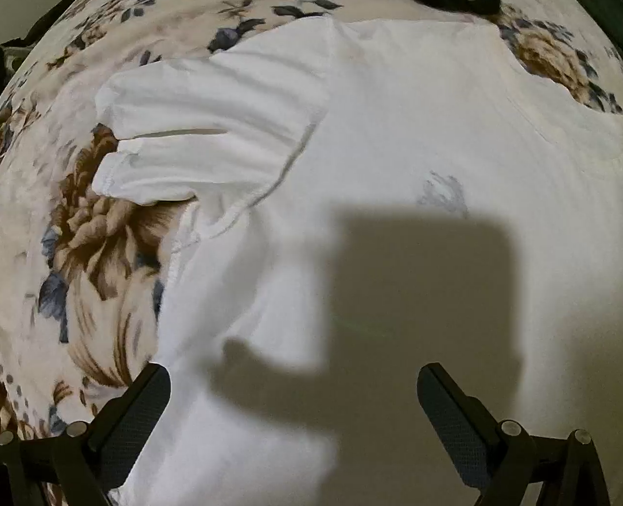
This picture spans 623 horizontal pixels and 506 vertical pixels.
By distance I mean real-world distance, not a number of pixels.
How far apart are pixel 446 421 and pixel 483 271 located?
93 millimetres

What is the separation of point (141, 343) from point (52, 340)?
115 millimetres

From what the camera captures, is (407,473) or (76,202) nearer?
(407,473)

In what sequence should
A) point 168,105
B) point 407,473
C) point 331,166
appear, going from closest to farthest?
point 407,473 → point 331,166 → point 168,105

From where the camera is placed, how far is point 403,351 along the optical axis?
0.142 meters

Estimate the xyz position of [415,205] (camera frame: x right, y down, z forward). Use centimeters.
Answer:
(5.9, -2.7, 16.0)

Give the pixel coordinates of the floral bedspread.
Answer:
(85, 249)

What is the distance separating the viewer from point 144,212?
185mm

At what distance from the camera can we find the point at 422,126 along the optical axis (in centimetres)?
17.2

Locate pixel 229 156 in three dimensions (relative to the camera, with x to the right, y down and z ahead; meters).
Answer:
(-0.052, -0.064, 0.181)

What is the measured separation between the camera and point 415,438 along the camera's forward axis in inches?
5.04

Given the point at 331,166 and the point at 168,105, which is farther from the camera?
the point at 168,105

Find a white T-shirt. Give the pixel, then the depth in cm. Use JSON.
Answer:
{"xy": [414, 151], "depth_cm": 16.8}

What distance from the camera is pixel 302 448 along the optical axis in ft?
0.434

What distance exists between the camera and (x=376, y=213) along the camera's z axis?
0.162 meters

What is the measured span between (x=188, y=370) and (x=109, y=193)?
14.9 centimetres

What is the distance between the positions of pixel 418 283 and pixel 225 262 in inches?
4.23

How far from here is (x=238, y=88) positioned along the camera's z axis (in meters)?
0.197

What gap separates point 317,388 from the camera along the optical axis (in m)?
0.142
